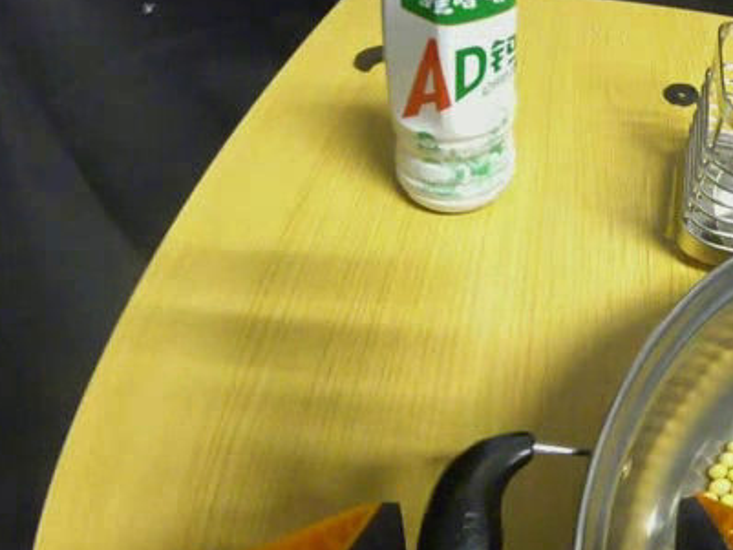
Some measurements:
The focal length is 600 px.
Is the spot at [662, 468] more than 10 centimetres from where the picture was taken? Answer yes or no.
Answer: Yes.
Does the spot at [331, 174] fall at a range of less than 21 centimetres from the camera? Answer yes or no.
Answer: No.
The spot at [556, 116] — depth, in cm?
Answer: Approx. 32.6 centimetres.
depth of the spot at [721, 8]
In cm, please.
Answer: Approx. 43.4 centimetres.
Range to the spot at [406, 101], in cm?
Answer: Approx. 24.6 centimetres.
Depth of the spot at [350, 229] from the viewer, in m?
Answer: Approx. 0.291 metres.
